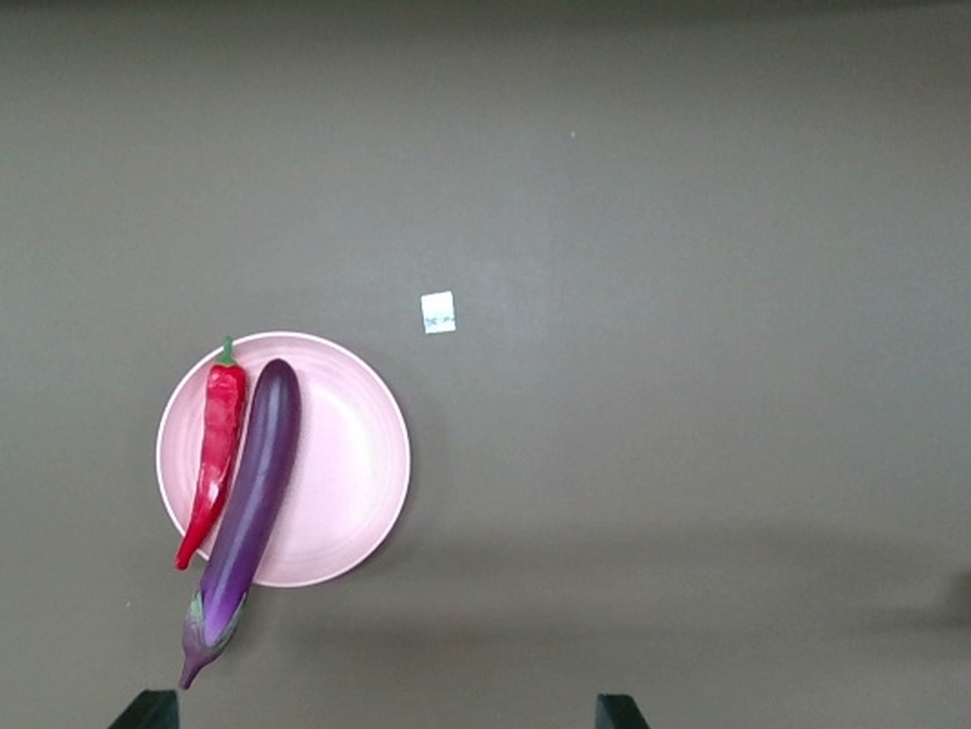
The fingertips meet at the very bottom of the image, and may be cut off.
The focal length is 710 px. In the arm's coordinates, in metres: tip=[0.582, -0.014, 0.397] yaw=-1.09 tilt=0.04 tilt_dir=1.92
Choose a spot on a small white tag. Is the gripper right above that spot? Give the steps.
Small white tag: pixel (437, 315)
Going straight down, the gripper lands at: (441, 478)
Gap right in the image: about -0.002 m
Gap up in the image: about 0.130 m
Image right, in the arm's axes = (cos(yaw), sin(yaw)) = (cos(-1.09), sin(-1.09)) = (0.462, -0.887)
Image up, in the arm's axes = (-sin(yaw), cos(yaw)) = (0.887, 0.462)
Move = gap right * image right + gap up * image up = -0.002 * (0.462, -0.887) + 0.130 * (0.887, 0.462) = (0.114, 0.062) m
New position = tip + move = (0.582, -0.014) + (0.114, 0.062) = (0.696, 0.048) m
Distance to move = sqrt(0.114^2 + 0.062^2) = 0.130 m
Lined up (within 0.02 m)? 0.130 >= 0.02, so no
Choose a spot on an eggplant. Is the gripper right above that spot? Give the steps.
Eggplant: pixel (250, 499)
Going straight down, the gripper lands at: (441, 478)
Gap right in the image: about -0.137 m
Gap up in the image: about -0.005 m
Image right, in the arm's axes = (cos(yaw), sin(yaw)) = (cos(-1.09), sin(-1.09)) = (0.462, -0.887)
Image up, in the arm's axes = (-sin(yaw), cos(yaw)) = (0.887, 0.462)
Move = gap right * image right + gap up * image up = -0.137 * (0.462, -0.887) + (-0.005) * (0.887, 0.462) = (-0.068, 0.119) m
New position = tip + move = (0.582, -0.014) + (-0.068, 0.119) = (0.514, 0.105) m
Distance to move = sqrt((-0.068)^2 + 0.119^2) = 0.137 m
Lined up (within 0.02 m)? 0.137 >= 0.02, so no
